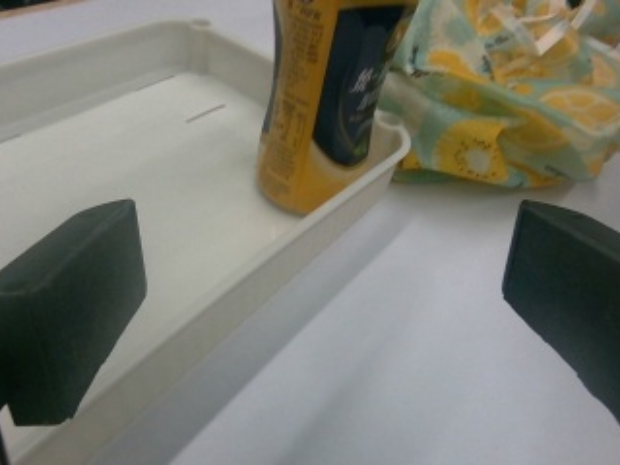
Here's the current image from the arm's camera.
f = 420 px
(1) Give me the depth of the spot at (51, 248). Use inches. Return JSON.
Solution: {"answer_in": 2.8}
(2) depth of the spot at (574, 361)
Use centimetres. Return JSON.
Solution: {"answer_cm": 7.9}
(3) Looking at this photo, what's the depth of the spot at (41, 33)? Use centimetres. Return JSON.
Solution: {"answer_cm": 34.2}
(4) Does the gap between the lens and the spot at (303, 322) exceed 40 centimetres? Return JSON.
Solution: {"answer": false}
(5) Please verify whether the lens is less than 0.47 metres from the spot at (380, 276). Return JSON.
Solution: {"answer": true}
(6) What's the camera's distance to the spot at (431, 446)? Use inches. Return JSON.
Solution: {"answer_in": 6.3}
